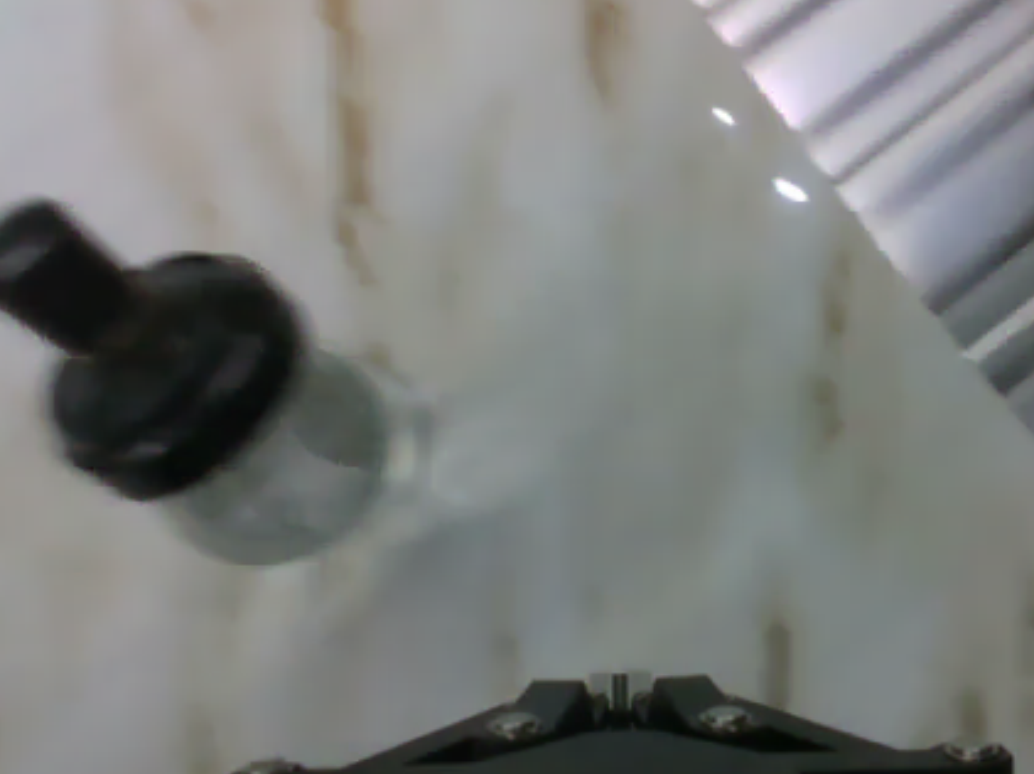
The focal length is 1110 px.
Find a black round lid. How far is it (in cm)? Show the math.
Location: (178, 332)
Edges: (58, 373), (247, 263)
Apparent size = sqrt((247 - 58)^2 + (373 - 263)^2) = 219 px
Actual size: about 5.1 cm
Distance from the camera = focal length * actual size / apparent size = 1110 * 5.1 / 219 = 25.8 cm
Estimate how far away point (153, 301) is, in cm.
26.3
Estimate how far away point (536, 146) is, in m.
0.402
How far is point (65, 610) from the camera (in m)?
0.380
